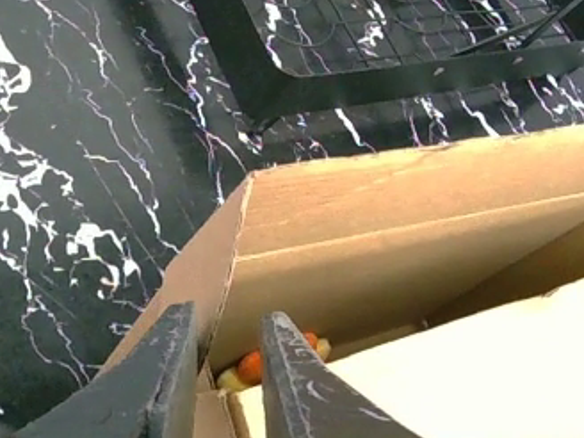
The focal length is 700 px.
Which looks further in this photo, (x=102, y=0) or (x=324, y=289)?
(x=102, y=0)

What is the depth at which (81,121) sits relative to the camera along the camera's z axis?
0.418m

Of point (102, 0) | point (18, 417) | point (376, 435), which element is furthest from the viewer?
point (102, 0)

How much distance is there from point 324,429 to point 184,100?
402mm

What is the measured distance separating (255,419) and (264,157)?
31.5cm

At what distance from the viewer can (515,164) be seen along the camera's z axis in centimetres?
22.8

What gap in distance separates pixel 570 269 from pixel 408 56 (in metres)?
0.304

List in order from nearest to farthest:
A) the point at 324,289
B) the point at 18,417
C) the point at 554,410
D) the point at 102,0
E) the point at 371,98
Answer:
the point at 554,410 < the point at 324,289 < the point at 18,417 < the point at 102,0 < the point at 371,98

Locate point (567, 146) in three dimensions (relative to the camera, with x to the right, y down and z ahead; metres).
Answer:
(0.089, -0.023, 0.231)

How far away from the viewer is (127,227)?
40.1 cm

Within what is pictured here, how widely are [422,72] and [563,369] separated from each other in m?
0.303

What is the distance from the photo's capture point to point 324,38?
0.560 meters

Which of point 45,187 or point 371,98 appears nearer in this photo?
point 45,187

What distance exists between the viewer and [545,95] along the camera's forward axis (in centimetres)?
67.3

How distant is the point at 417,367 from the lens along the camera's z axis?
21.1 cm

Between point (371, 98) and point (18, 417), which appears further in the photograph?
point (371, 98)

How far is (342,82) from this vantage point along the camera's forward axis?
0.456 metres

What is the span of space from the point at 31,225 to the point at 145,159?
0.281 ft

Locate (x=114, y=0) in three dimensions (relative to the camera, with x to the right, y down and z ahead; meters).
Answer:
(-0.123, -0.151, 0.474)

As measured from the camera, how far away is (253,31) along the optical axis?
423 millimetres

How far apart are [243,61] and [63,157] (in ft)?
0.426

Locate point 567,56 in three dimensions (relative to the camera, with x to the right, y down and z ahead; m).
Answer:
(0.241, -0.143, 0.631)

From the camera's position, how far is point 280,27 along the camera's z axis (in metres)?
0.540
